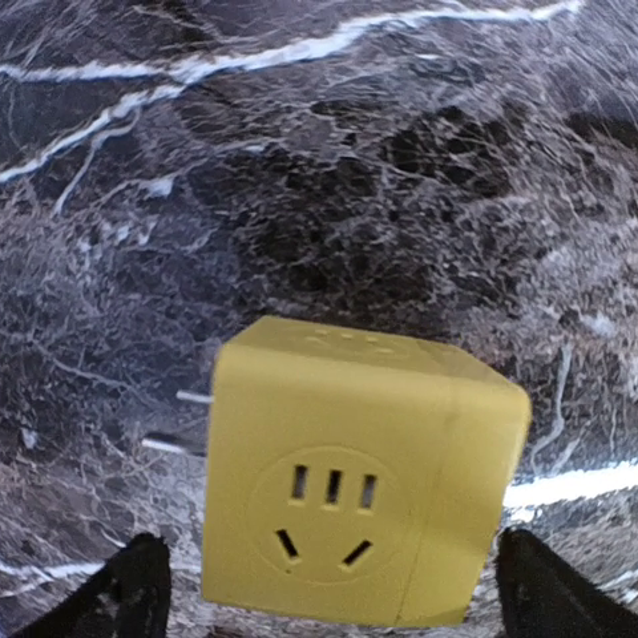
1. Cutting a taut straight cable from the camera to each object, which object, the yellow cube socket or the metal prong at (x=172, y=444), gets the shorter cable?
The yellow cube socket
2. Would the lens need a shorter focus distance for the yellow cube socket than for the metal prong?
Yes
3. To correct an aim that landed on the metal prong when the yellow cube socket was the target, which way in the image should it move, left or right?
Right
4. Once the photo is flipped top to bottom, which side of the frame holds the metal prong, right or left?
Left
